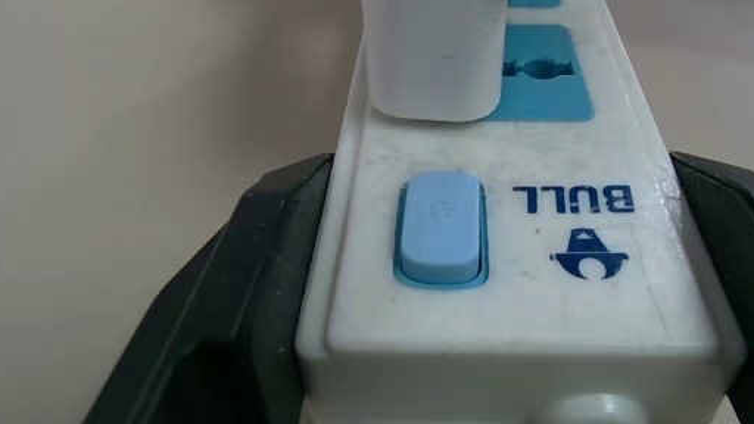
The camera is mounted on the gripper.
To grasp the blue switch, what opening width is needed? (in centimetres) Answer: ~1.2 cm
